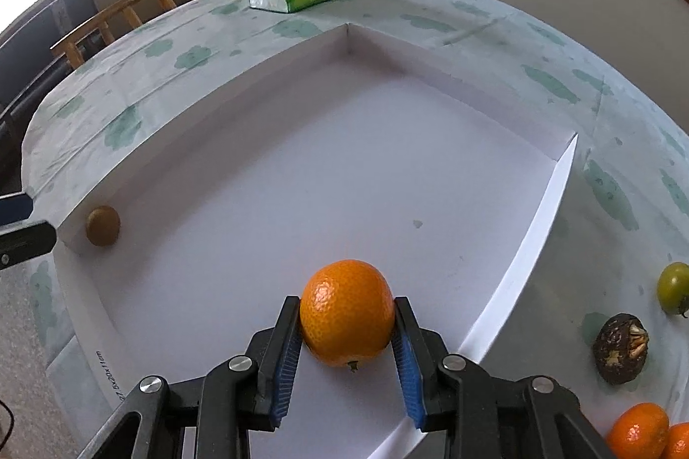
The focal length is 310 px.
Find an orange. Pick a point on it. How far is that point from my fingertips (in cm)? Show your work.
Where the fingertips would meet: at (347, 311), depth ≈ 12.9 cm
Orange: at (345, 301), depth ≈ 9.8 cm
Ahead = object depth - fingertip depth = 9.8 - 12.9 = -3.1 cm
Right of the fingertips ≈ -0.1 cm
Down from the fingertips ≈ -1.2 cm
Distance = sqrt(ahead^2 + right^2 + down^2) = sqrt((-3.1)^2 + (-0.1)^2 + (-1.2)^2) = 3.3 cm
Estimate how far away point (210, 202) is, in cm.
16.4
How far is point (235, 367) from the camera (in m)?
0.07
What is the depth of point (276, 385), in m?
0.07
